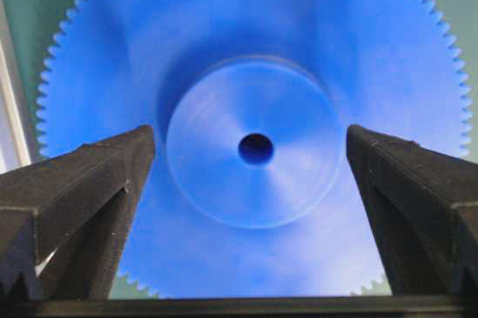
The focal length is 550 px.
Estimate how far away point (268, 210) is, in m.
0.21
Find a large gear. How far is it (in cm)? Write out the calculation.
Position in the image: (253, 105)
Endpoints: (41, 108), (469, 101)
Apparent span = √((469 − 41)² + (108 − 101)²) = 428 px
True span ≈ 15.9 cm
Distance = focal length × true span / apparent span = 550 × 15.9 / 428 = 20.4 cm
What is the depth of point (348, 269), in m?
0.22
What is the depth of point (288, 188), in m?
0.20
